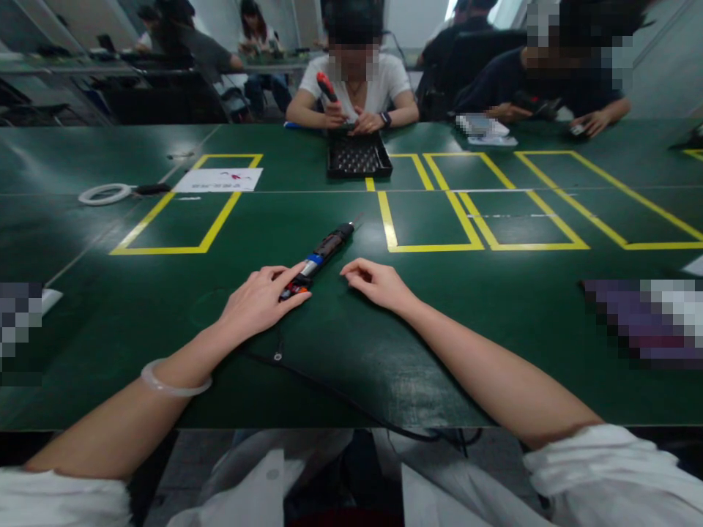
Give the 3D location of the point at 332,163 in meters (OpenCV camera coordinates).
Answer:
(-0.056, -0.409, 0.725)

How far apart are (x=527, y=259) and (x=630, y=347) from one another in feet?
0.72

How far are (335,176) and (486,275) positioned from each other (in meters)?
0.54

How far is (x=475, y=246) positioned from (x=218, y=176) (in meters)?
0.73

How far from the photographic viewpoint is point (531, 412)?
0.691 ft

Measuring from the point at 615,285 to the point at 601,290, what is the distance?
2.1cm

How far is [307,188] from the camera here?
0.64 metres

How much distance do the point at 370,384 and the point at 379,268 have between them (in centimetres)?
19.8

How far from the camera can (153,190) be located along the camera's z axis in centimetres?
65.7

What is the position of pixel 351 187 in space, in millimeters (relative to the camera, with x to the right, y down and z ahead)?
(0, -277, 640)

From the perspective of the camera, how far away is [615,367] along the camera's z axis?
0.34 m

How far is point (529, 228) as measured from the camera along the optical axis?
1.651 feet

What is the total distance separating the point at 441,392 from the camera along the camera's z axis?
277 mm

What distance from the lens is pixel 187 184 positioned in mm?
664

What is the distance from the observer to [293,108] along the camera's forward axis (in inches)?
36.93

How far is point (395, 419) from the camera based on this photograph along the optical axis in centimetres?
26.0

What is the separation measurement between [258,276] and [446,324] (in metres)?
0.27

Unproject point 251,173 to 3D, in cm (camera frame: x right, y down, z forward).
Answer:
(-29.5, -35.4, 69.6)
